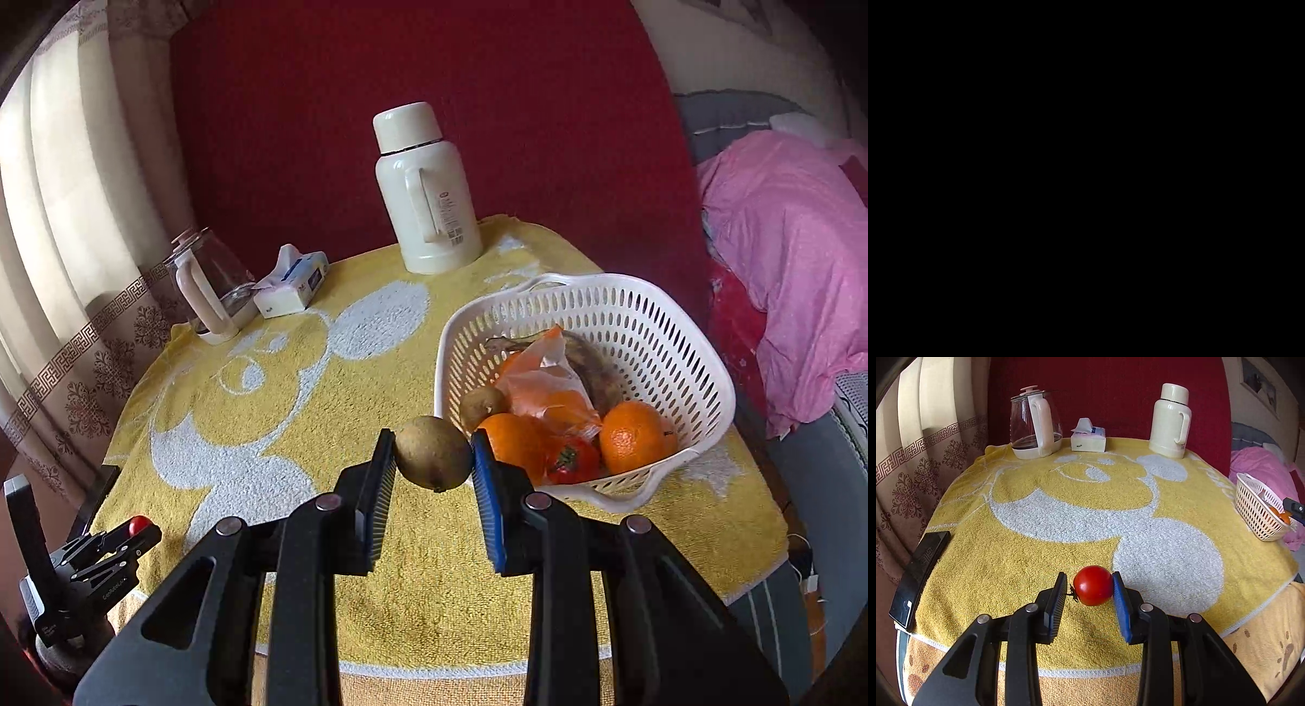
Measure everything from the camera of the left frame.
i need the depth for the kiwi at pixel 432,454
about 10.9 cm
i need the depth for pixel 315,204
about 94.6 cm
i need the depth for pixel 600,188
about 81.7 cm
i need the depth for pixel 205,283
about 43.8 cm
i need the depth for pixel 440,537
about 18.4 cm
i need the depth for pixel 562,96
about 71.1 cm
